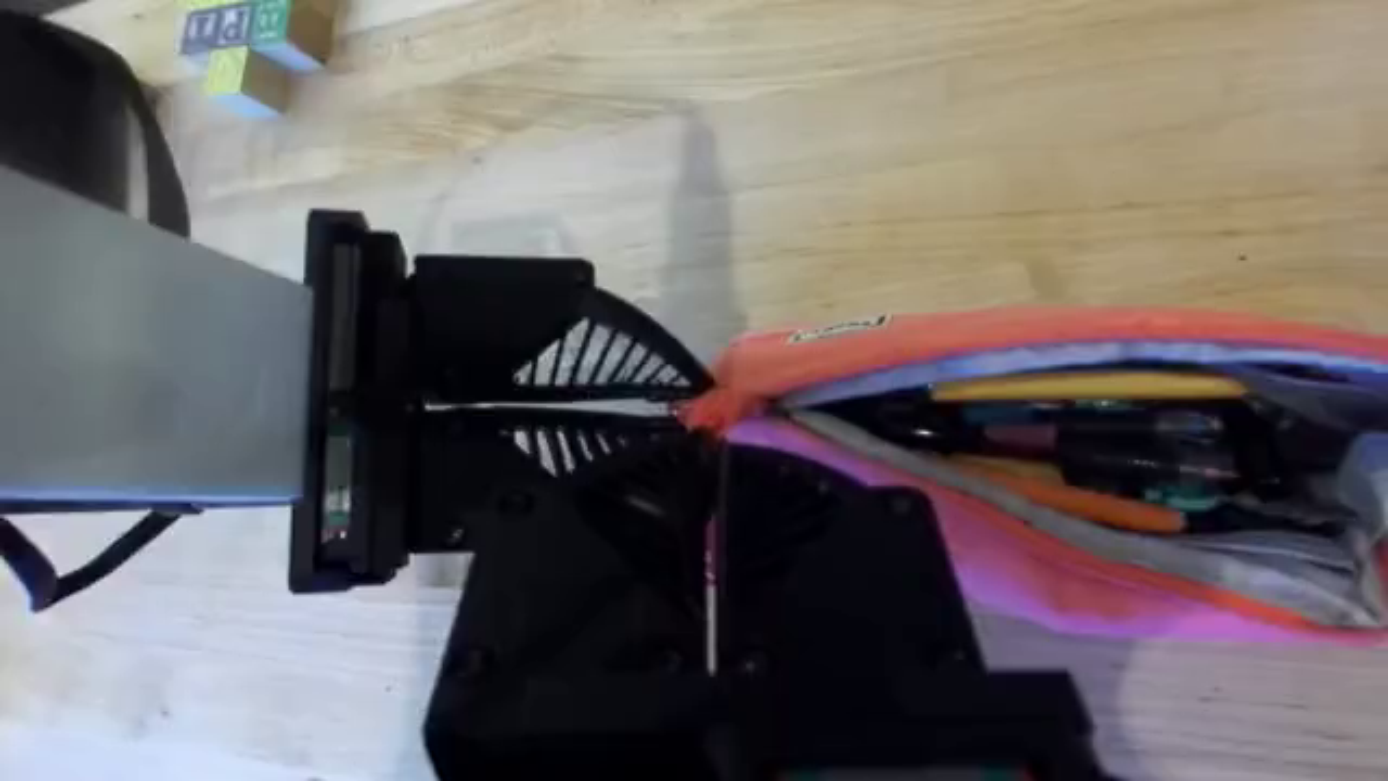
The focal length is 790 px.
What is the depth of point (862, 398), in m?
0.251
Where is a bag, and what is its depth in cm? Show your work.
Pixel: (1091, 578)
Edges: (1031, 619), (1040, 308)
Size in pixels = √((1040 − 1031)² + (619 − 308)²) = 311 px
Real size ≈ 9.1 cm
Depth = focal length × real size / size in pixels = 790 × 9.1 / 311 = 23.1 cm
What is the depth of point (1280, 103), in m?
0.292
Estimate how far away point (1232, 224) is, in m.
0.290
